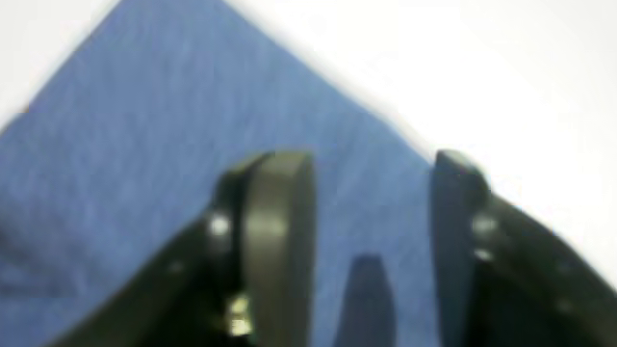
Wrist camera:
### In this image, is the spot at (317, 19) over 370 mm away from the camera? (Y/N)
N

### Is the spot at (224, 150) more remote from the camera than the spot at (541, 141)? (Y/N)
Y

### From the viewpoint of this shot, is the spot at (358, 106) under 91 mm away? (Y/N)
N

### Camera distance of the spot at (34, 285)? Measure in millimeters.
241

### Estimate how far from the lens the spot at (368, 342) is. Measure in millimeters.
196

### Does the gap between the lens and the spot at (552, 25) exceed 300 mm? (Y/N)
N

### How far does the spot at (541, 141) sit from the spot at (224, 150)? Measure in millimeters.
131

